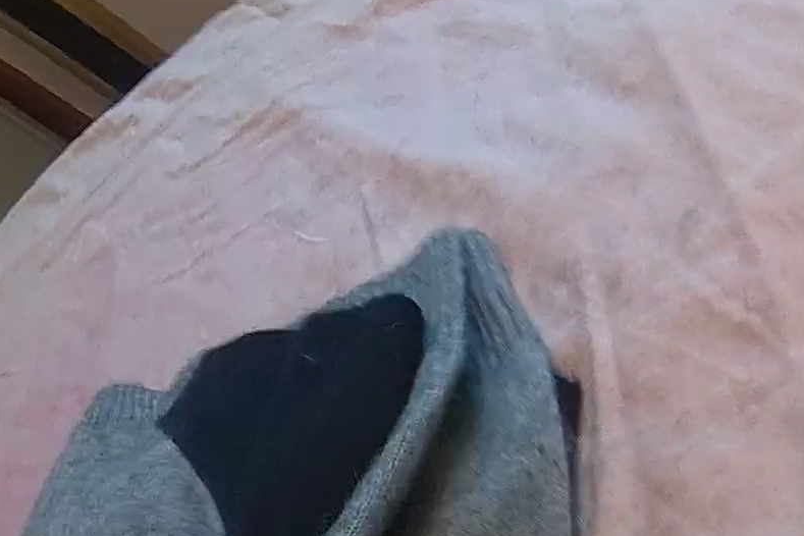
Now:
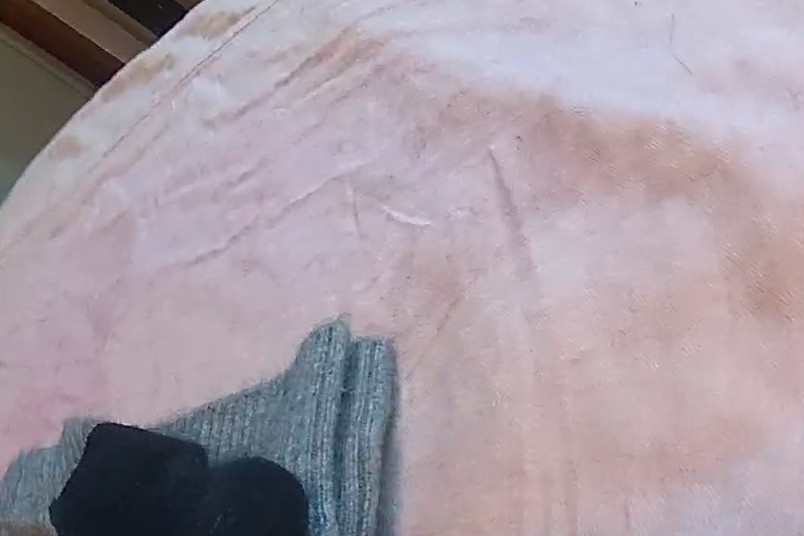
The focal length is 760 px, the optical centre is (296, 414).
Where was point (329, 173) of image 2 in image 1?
[262, 210]
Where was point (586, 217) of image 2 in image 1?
[411, 227]
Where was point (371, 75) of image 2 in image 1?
[291, 139]
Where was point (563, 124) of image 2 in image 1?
[404, 170]
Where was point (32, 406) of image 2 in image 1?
[40, 401]
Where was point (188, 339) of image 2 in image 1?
[166, 333]
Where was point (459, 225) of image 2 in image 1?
[341, 239]
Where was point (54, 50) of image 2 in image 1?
[19, 102]
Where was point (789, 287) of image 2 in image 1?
[510, 253]
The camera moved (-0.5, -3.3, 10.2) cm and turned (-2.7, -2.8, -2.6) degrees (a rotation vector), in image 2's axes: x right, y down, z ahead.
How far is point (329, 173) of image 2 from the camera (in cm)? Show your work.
Same point in image 1: (262, 210)
Lens distortion: too large to triangulate
Estimated depth ~ 24.2 cm
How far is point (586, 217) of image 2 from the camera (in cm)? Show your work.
Same point in image 1: (411, 227)
Lens distortion: too large to triangulate
Estimated depth ~ 14.7 cm
